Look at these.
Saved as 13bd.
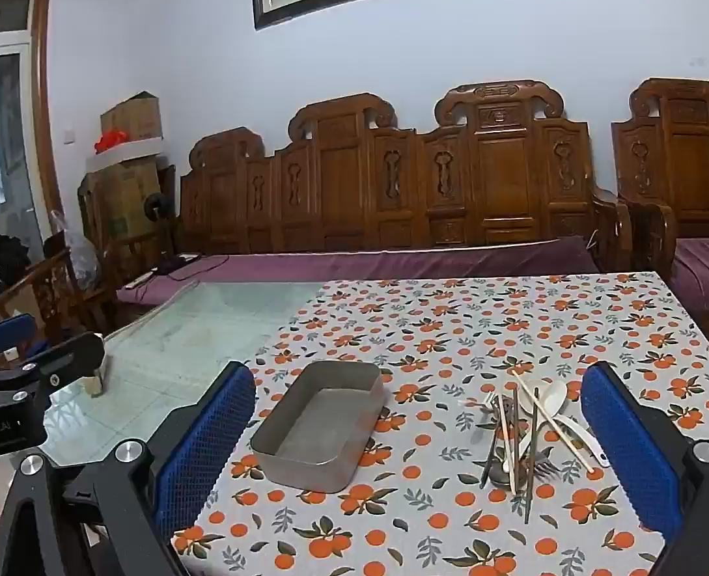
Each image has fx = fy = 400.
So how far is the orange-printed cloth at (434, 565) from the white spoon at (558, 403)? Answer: 0.269 meters
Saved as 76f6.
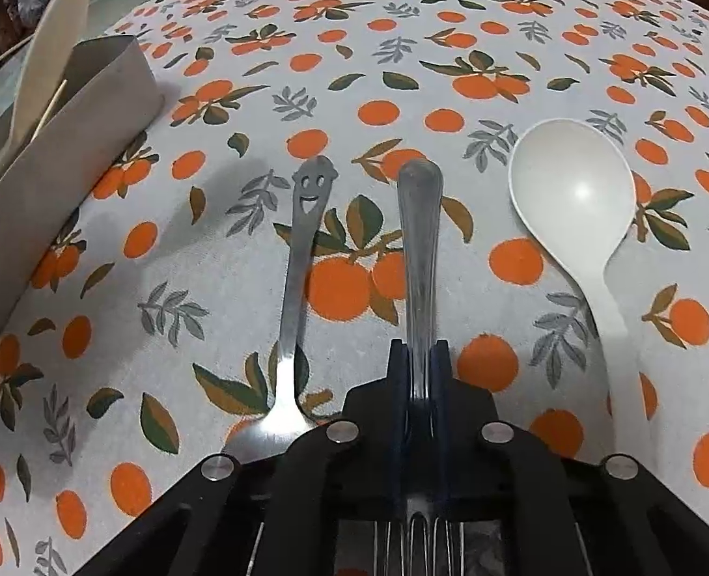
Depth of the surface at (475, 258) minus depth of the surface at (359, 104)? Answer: -0.053 meters
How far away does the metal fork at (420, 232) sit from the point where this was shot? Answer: 0.150 meters
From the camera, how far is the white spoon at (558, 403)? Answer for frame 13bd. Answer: 0.461 meters
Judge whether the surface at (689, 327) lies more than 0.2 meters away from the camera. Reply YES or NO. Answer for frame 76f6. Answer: NO
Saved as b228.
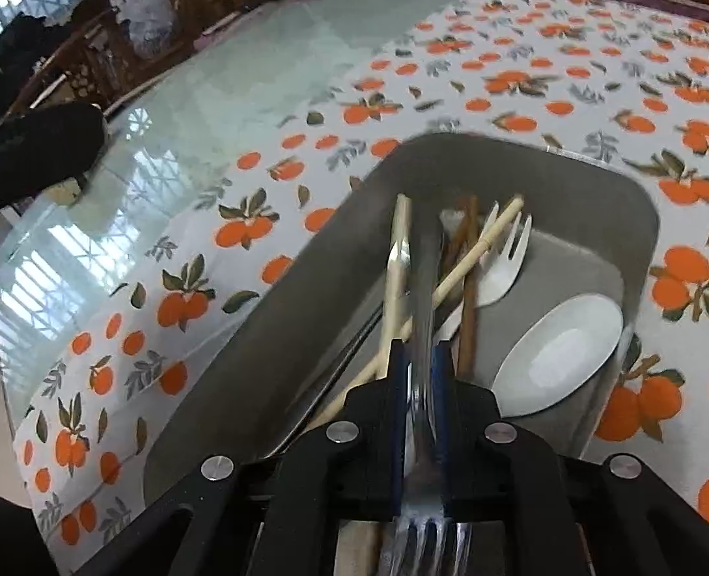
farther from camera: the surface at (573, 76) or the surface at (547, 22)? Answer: the surface at (547, 22)
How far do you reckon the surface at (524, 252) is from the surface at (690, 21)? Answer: 0.476 meters
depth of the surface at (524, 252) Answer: 0.171 meters
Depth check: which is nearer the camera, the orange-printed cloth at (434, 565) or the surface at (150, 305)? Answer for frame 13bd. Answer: the orange-printed cloth at (434, 565)
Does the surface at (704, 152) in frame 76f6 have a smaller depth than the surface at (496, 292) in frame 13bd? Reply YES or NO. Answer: YES
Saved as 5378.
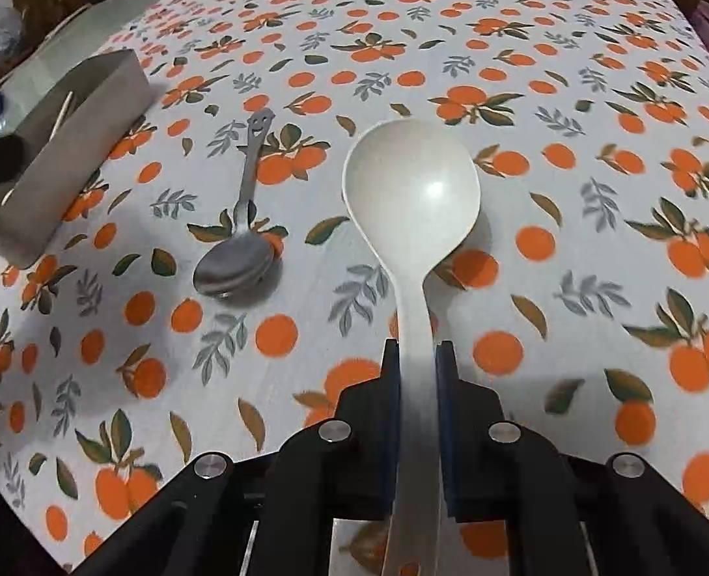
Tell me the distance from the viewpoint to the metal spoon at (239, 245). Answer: 0.198 meters
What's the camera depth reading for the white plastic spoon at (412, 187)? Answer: 0.160 meters
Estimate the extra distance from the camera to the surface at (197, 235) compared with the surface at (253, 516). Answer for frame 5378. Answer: 0.146 meters
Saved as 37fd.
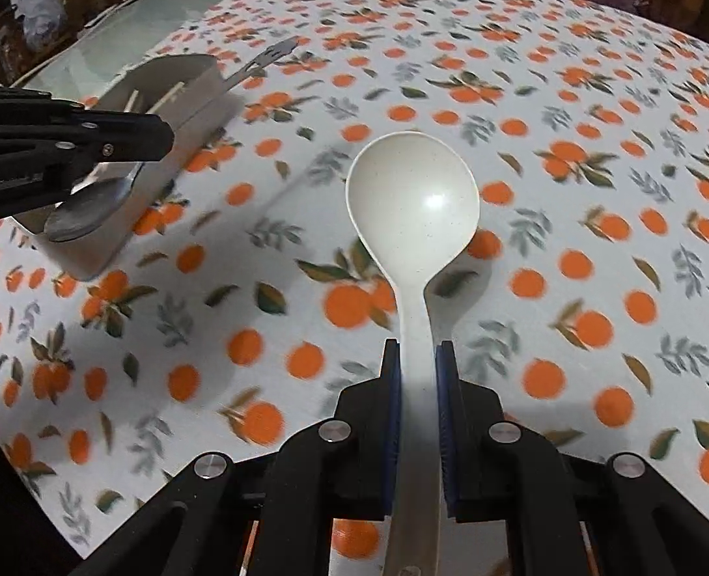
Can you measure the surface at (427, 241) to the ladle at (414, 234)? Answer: 0.006 meters
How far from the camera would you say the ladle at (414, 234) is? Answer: 0.154 meters
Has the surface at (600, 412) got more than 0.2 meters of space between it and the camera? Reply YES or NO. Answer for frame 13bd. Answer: NO
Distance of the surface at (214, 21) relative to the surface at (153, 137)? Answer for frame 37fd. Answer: 0.494 meters
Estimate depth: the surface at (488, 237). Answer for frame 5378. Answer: 0.190 meters
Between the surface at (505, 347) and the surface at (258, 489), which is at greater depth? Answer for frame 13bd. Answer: the surface at (505, 347)
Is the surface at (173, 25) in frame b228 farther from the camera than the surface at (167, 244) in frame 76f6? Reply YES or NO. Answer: YES
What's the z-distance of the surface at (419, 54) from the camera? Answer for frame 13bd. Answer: 1.467 meters
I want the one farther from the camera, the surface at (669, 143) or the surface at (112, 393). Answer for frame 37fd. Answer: the surface at (669, 143)
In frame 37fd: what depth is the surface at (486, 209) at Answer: 0.229 meters
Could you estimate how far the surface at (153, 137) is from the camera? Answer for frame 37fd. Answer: 0.155 meters
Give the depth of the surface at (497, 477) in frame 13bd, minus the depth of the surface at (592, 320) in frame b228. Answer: 0.264 meters
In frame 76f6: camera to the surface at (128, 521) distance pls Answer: 0.115 meters
